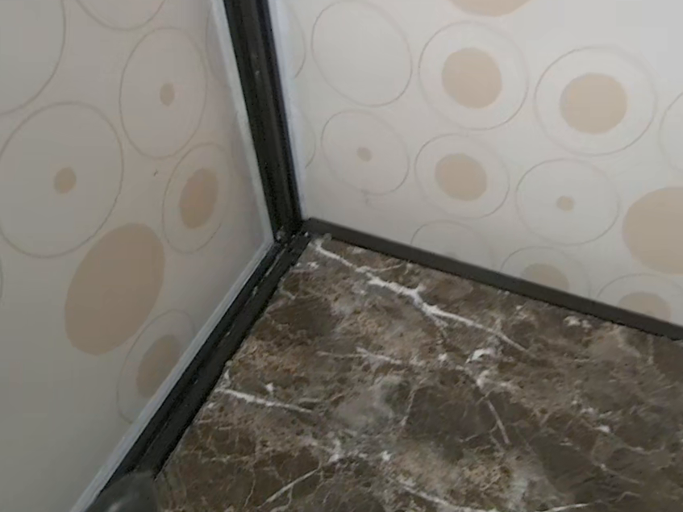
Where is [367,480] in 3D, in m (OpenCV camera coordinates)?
(0.026, 0.172, 0.470)

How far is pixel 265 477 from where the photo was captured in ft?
1.577

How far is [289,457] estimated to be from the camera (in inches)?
19.24

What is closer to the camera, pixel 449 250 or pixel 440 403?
pixel 440 403

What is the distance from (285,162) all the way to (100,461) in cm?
32.2

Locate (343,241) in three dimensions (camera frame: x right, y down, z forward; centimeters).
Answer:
(0.7, -1.8, 66.4)

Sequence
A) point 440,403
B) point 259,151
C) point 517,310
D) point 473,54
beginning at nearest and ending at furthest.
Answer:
point 473,54 < point 440,403 < point 517,310 < point 259,151

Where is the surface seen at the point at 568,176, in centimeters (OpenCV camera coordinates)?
(22.4, -7.3, 50.1)

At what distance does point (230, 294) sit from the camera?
2.168 feet

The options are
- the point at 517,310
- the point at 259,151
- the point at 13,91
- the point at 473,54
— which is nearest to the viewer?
the point at 13,91

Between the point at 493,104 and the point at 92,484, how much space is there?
0.479 meters

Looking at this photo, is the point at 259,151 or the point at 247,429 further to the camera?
the point at 259,151

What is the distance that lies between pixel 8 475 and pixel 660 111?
56.8 cm

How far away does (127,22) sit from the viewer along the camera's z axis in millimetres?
418

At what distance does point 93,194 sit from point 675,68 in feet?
1.522

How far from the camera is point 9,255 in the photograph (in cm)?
39.3

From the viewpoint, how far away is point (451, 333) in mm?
549

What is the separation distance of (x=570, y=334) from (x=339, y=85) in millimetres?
337

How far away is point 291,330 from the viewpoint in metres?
0.568

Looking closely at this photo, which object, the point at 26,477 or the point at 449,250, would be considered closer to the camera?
the point at 26,477

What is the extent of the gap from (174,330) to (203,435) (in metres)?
0.117

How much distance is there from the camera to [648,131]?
43.4 cm

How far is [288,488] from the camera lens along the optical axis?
1.554ft
